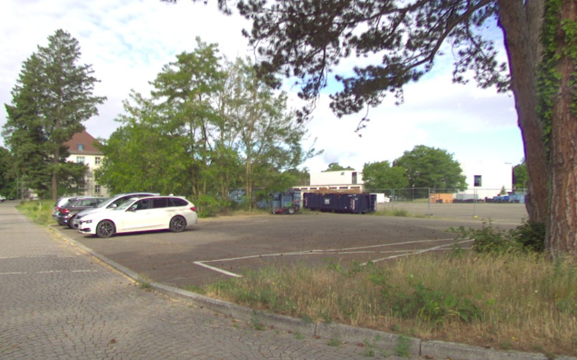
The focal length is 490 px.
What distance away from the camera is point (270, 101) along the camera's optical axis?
31.2m

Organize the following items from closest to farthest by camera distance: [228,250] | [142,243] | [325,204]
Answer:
[228,250] → [142,243] → [325,204]

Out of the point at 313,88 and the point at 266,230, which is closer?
the point at 313,88

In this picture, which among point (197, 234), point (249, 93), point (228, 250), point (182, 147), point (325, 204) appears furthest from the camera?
point (325, 204)

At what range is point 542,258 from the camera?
29.3ft

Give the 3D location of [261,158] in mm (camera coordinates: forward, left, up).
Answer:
(30530, 1775, 1316)

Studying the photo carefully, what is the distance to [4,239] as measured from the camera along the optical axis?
17809 millimetres

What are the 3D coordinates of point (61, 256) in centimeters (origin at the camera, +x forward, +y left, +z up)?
(1327, 648, -212)

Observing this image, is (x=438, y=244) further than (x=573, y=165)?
Yes

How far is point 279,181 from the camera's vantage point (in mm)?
32831

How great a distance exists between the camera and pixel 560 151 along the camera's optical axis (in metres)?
8.91

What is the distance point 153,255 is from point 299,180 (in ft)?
53.5

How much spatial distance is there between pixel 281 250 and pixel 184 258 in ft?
9.66

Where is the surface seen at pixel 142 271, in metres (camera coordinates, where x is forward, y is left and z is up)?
(10.19, 3.15, -1.92)

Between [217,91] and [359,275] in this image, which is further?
[217,91]

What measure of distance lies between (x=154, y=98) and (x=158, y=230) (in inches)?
525

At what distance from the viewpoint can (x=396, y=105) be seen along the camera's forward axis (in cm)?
1490

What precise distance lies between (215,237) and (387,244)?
20.4ft

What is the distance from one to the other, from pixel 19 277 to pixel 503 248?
9666 millimetres

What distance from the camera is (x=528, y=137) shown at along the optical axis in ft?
33.6

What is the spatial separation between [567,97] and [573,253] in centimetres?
251

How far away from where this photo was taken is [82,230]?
55.4 ft

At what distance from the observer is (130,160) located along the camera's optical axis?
28114 millimetres
